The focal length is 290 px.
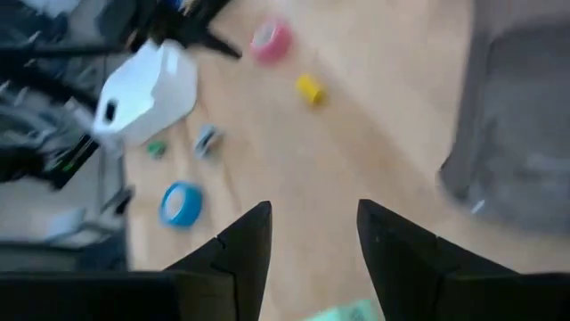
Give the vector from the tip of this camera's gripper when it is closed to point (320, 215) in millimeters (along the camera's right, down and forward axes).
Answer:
(25, 35, 187)

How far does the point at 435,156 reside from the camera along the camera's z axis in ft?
0.824

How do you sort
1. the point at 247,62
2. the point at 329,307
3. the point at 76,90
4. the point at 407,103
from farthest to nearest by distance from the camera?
the point at 76,90, the point at 247,62, the point at 407,103, the point at 329,307

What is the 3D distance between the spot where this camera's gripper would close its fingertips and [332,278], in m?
0.182

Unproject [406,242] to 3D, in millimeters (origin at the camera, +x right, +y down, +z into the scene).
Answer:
(30, 20, 70)

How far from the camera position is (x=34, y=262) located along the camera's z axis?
1.020 metres

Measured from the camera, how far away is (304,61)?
0.389m

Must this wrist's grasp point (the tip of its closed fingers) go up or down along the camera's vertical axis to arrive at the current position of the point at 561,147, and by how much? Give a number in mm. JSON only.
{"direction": "up", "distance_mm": 30}

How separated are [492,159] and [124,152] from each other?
641 mm

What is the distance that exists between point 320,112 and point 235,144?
13.5 cm

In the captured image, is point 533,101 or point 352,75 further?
point 352,75

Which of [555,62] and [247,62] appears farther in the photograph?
[247,62]

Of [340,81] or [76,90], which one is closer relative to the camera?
[340,81]

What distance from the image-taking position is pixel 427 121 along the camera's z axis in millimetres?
265

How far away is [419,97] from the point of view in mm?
278

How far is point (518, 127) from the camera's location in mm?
221

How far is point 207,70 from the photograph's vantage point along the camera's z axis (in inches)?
20.90

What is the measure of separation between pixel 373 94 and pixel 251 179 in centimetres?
17.8

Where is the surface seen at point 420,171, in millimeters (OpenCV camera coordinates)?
(120, 7, 254)

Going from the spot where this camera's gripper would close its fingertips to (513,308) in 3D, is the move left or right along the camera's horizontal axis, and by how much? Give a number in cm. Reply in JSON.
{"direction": "right", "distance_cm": 2.3}

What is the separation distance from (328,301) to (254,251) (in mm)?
219

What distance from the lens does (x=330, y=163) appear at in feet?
1.016

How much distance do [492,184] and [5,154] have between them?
0.905 metres

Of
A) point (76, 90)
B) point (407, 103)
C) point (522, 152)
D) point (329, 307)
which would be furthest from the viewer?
point (76, 90)

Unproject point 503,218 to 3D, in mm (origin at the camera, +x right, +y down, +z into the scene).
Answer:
(159, 41, 208)

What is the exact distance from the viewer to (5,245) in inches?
38.29

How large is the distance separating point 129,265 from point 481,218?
1.576 feet
